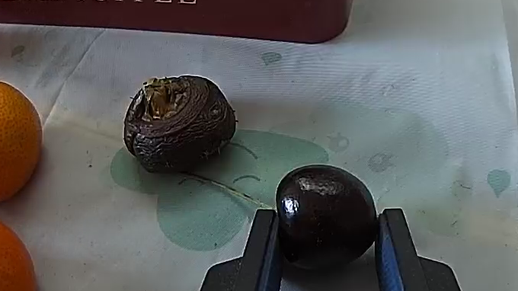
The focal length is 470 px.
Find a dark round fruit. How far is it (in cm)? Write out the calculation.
Pixel: (327, 212)
Edges: (323, 165), (330, 268)
Apparent size = √((330 - 323)² + (268 - 165)²) = 103 px
Real size ≈ 2.6 cm
Depth = focal length · real size / apparent size = 470 · 2.6 / 103 = 11.9 cm
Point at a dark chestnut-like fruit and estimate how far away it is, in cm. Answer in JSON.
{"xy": [179, 119], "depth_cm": 13.2}
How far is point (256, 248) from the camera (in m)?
0.100
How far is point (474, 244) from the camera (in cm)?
12.7
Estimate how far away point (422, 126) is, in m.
0.154
